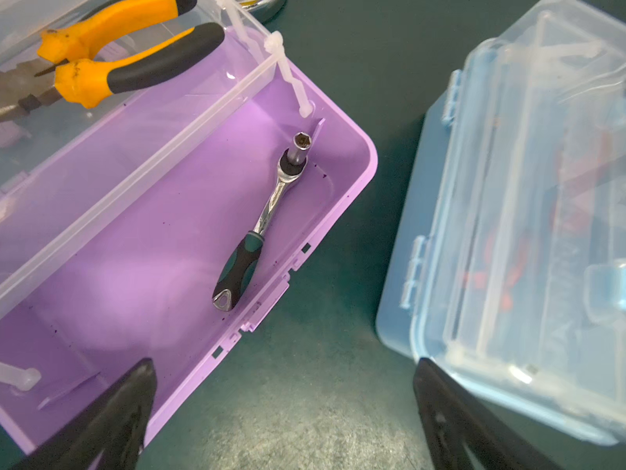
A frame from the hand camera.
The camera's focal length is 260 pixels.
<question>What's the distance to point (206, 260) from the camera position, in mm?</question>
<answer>about 222 mm</answer>
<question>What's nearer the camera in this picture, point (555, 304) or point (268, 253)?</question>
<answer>point (555, 304)</answer>
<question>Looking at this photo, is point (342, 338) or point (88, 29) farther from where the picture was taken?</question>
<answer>point (342, 338)</answer>
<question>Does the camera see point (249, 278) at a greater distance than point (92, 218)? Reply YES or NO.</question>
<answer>YES</answer>
